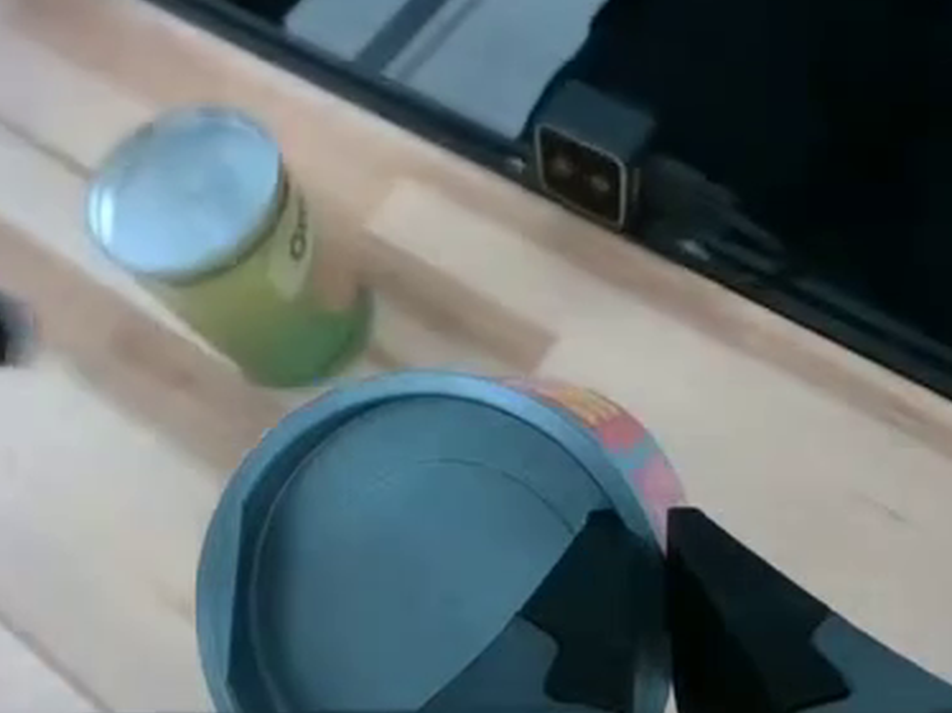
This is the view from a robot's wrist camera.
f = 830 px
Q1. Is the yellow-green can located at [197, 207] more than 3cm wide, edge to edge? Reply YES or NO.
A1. YES

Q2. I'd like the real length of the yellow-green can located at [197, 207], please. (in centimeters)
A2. 11.4cm

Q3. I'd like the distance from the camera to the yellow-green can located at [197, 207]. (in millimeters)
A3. 273mm

